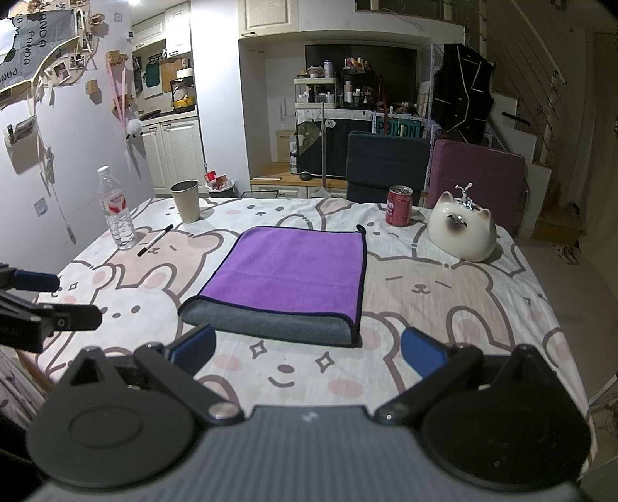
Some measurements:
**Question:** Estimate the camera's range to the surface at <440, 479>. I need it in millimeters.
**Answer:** 35

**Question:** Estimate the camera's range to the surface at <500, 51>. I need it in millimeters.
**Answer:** 1292

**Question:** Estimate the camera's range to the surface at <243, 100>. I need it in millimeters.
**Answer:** 1999

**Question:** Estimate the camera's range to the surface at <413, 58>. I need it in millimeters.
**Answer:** 1826

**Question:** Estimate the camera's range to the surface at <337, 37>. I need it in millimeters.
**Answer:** 1725

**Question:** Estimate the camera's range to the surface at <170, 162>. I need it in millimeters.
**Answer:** 2440

